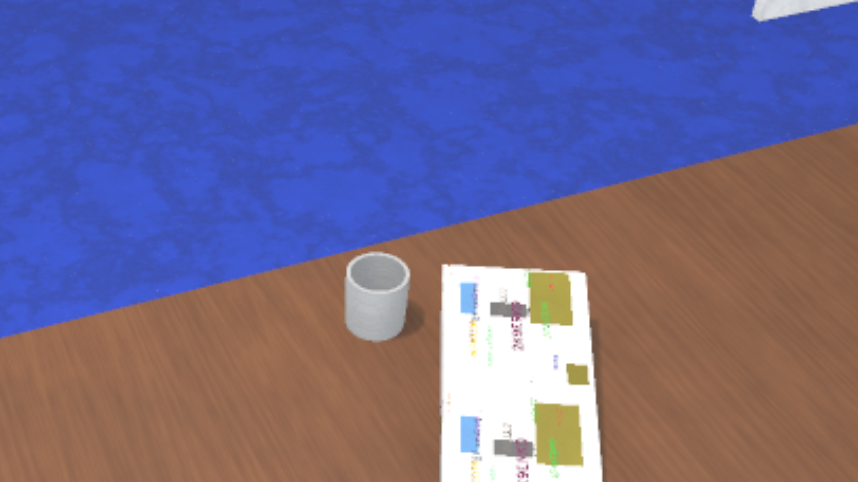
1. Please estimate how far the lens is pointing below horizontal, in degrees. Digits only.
39
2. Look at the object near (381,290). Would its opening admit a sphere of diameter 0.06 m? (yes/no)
No.
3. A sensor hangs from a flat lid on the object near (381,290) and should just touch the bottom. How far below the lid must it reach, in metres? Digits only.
0.03
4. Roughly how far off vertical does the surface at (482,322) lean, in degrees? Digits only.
78
